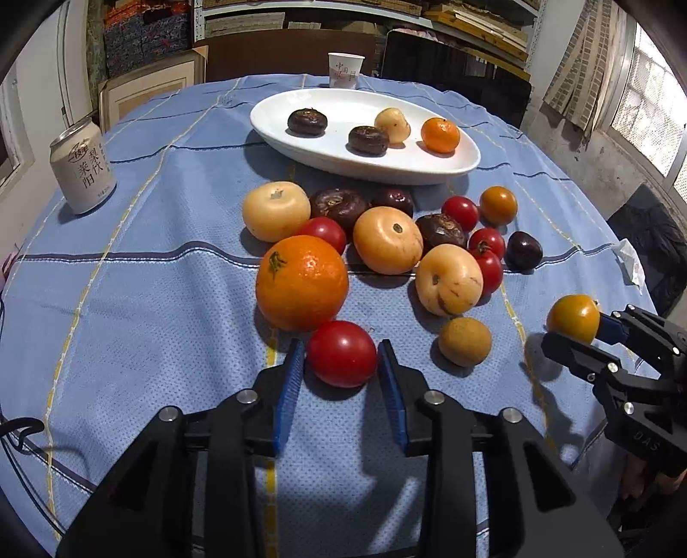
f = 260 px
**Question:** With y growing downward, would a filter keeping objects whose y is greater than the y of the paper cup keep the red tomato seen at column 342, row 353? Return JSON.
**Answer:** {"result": "yes"}

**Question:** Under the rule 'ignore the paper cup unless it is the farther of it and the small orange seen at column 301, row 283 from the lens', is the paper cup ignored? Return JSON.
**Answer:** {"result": "no"}

